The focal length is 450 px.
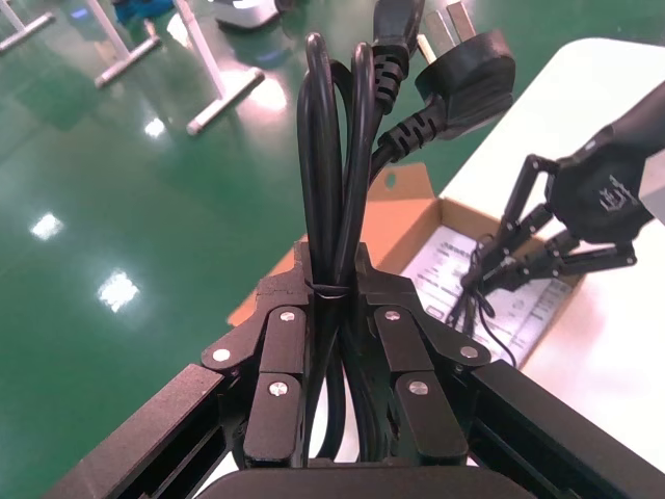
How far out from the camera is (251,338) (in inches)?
4.45

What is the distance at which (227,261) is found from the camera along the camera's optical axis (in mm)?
1653

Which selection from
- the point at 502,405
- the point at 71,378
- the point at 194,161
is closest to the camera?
the point at 502,405

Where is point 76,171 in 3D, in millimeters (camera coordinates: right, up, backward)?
(-1205, 370, -2046)

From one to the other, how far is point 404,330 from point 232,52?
2652mm

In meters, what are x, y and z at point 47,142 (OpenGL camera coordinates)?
(-1.445, 0.541, -2.191)

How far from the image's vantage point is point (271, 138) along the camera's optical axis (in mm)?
2009

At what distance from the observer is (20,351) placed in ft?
5.051

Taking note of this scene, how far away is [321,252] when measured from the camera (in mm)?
144

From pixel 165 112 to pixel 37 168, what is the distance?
26.38 inches

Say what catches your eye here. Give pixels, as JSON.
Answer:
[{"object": "cord", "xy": [335, 156]}]

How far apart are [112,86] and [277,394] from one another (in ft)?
8.976

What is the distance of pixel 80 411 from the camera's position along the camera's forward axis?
4.558 feet

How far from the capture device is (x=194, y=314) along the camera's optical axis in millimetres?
1543

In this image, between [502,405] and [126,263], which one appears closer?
[502,405]

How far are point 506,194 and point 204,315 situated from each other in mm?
1174

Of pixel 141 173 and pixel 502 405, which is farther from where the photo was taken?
pixel 141 173

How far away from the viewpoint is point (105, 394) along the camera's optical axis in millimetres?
1412
